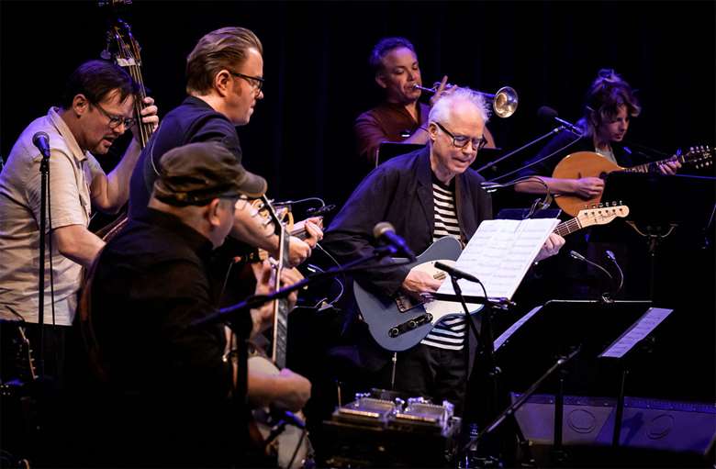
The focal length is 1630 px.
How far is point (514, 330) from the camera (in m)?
8.289
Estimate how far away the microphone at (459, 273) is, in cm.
703.5
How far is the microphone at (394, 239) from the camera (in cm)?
577.7
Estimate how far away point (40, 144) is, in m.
7.555
